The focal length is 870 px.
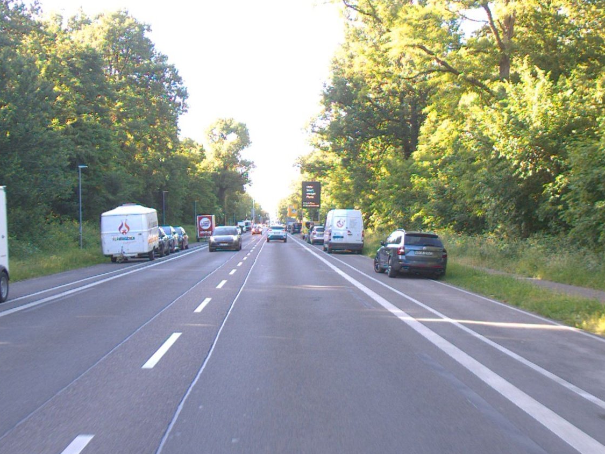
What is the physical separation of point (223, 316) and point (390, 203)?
56524 millimetres

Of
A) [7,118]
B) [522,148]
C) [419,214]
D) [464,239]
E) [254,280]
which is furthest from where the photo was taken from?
[419,214]

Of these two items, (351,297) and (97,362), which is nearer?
(97,362)

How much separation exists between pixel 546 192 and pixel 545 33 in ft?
40.1

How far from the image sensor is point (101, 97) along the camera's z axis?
7454 centimetres

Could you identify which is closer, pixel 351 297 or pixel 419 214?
pixel 351 297

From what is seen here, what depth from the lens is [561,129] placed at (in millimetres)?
32910

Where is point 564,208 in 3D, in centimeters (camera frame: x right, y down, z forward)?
(967, -66, 3205)

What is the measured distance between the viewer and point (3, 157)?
40047 millimetres

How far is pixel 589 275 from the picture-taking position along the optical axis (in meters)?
25.0

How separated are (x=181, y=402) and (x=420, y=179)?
170 ft

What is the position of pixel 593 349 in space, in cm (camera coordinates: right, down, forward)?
(378, 152, 1128)

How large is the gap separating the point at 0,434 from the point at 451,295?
47.5 feet

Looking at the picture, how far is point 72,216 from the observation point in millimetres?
68873

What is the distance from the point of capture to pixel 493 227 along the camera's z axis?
138 ft

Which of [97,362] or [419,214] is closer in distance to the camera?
[97,362]

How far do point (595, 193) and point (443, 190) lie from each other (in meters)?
24.3

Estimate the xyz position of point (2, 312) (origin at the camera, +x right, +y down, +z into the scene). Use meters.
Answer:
(-5.63, 1.53, 16.34)

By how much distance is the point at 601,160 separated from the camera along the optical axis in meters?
27.0

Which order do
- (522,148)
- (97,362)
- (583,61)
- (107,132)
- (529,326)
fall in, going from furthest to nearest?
(107,132) → (583,61) → (522,148) → (529,326) → (97,362)

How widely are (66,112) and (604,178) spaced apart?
48.2m

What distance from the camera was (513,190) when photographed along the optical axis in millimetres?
33832

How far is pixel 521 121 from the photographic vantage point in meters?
34.8
